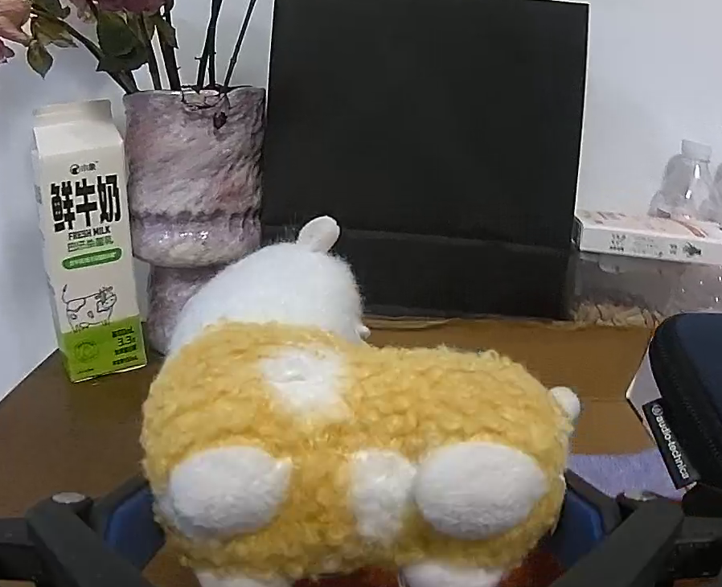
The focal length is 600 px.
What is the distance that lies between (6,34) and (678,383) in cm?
45.0

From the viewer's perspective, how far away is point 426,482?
101 mm

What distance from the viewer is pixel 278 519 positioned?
0.10 metres

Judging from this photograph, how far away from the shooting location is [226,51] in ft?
1.79

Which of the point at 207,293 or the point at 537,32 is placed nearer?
the point at 207,293

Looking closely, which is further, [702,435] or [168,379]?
[702,435]

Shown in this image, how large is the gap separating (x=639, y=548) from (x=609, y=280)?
45.1 cm

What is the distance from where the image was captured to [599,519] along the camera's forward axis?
10.3cm

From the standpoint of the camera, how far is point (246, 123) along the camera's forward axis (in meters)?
0.47

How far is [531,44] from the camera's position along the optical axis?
427mm

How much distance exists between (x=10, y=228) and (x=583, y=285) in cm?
62.1

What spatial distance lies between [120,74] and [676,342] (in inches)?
17.97

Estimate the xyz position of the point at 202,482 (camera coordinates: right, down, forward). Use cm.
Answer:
(-2.8, 3.3, 10.0)

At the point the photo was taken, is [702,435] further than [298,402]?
Yes

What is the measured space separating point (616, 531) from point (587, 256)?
423mm

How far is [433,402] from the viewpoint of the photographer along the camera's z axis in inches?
4.42

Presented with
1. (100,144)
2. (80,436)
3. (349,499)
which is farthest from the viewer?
(100,144)

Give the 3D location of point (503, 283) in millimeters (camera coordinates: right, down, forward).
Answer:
(118, -9, 488)

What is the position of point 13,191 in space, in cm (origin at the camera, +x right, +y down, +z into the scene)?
(-40.1, -12.1, 60.4)

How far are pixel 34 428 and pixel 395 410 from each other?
0.40 m

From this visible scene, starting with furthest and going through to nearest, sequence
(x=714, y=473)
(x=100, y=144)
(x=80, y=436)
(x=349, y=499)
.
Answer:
(x=100, y=144) → (x=80, y=436) → (x=714, y=473) → (x=349, y=499)

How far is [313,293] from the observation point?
0.16 m

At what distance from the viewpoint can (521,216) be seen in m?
0.47
